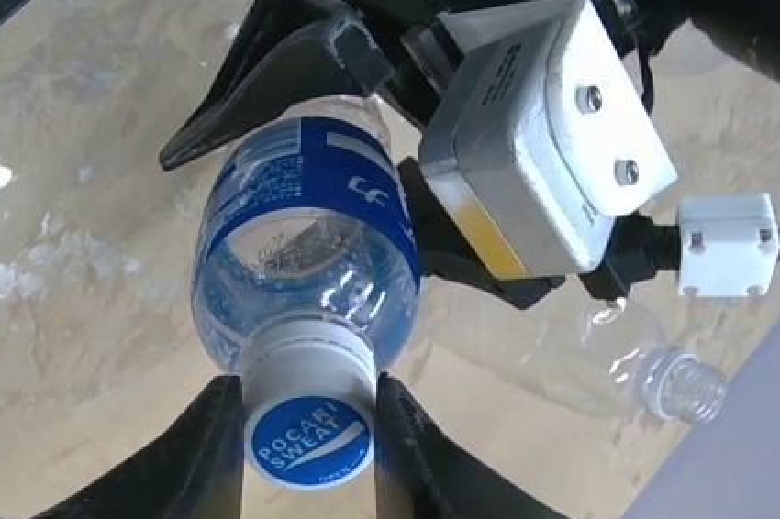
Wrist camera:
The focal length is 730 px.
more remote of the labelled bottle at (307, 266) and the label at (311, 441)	labelled bottle
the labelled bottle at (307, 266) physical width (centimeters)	5.9
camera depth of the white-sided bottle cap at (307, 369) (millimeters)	141
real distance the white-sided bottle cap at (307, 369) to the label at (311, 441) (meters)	0.014
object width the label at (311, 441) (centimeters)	1.8
